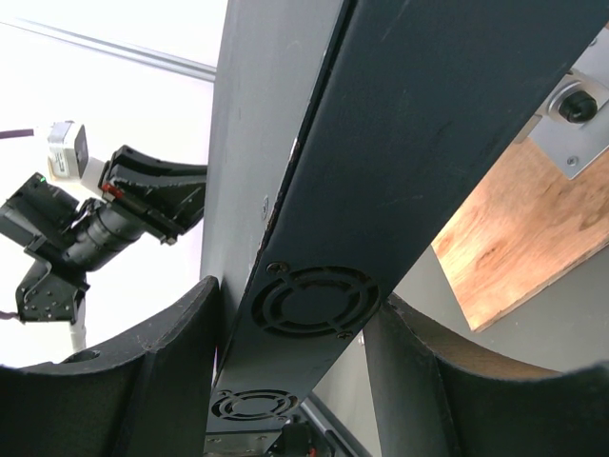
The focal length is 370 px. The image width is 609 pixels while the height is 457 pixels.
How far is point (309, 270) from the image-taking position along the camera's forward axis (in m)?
0.098

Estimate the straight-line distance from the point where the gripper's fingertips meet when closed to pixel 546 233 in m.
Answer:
0.297

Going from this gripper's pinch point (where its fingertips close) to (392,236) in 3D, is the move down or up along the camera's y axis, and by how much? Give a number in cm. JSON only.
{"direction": "up", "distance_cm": 1.9}

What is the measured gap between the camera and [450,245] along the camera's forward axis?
0.450 metres

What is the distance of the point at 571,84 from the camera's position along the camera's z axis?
28.2 cm

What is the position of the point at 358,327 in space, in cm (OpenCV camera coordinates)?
(1.8, 3.2, 12.4)

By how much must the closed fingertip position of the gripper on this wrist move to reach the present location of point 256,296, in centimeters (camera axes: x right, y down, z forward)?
(-1.0, -0.2, -4.6)

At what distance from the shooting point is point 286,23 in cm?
9.0

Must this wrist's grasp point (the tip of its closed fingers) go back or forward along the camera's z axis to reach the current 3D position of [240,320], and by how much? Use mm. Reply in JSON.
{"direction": "back", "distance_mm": 38}

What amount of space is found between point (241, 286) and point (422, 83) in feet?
0.230

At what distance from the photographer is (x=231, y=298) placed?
0.390 ft

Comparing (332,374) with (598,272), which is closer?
(598,272)

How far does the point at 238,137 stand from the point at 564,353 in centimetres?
33.5

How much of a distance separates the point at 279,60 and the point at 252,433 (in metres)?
0.176

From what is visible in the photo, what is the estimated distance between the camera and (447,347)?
8.0cm

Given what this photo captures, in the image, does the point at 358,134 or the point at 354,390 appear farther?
the point at 354,390

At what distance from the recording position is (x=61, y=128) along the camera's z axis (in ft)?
1.115

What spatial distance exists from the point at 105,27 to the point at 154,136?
0.829 feet

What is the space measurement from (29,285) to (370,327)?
0.438 meters

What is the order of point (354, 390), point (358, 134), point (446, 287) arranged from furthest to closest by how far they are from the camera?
point (354, 390) → point (446, 287) → point (358, 134)

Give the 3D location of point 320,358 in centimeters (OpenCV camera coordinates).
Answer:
(0.6, 4.7, 13.7)

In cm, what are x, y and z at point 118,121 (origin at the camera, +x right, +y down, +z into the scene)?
(-44.0, -26.1, 87.5)

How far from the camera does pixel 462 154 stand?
76mm

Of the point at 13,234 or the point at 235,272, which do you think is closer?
the point at 235,272

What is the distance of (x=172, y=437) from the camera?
0.269 ft

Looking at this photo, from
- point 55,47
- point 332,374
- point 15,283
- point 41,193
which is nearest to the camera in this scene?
point 41,193
